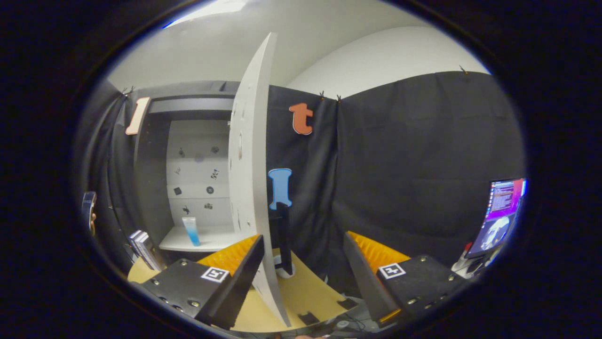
camera-to-white shelf near 211,241 distance - 46.7 centimeters
camera-to-blue tube near 192,230 distance - 40.2 centimeters
closer to viewer the surface at 227,92 vs the open cabinet near 198,165 - The surface at 227,92
distance from camera to the surface at 210,143 - 64.1 centimeters
closest between the surface at 335,171 and the surface at 427,125 - The surface at 427,125
the surface at 354,246 depth estimate - 10.9 centimeters
est. distance the surface at 389,267 to the blue tube near 192,230 - 58.0 centimeters
shallower of the surface at 389,267 and the surface at 405,113 - The surface at 389,267
